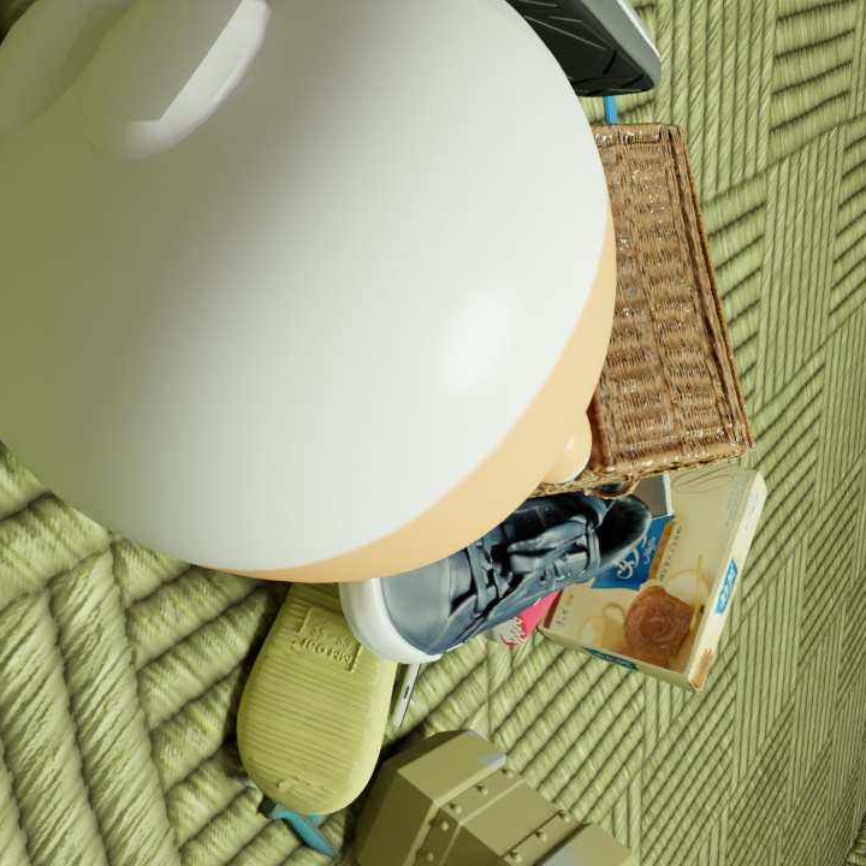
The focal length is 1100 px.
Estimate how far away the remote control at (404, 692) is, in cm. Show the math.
Edges: (415, 663), (393, 728)
Real size across the line of sight ~ 4.8 cm
Apparent size = sqrt((415 - 393)**2 + (728 - 663)**2) = 69 px
Depth = focal length * real size / apparent size = 1100 * 4.8 / 69 = 76.5 cm
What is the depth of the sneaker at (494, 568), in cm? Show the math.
Edges: (356, 637), (646, 504)
Real size across the line of sight ~ 19.8 cm
Apparent size = sqrt((646 - 356)**2 + (637 - 504)**2) = 319 px
Depth = focal length * real size / apparent size = 1100 * 19.8 / 319 = 68.3 cm
